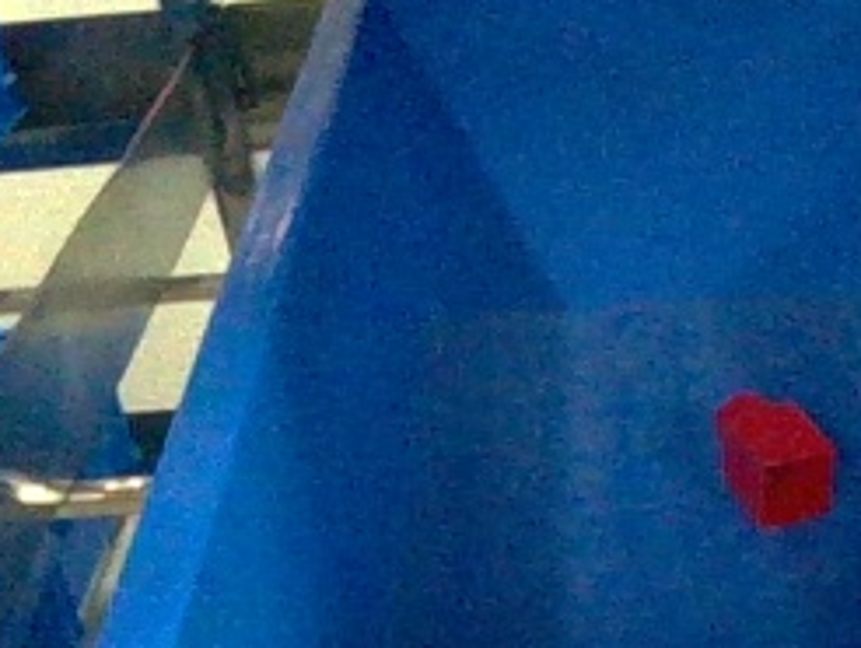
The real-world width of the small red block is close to 0.04 m.
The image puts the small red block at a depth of 0.55 m.
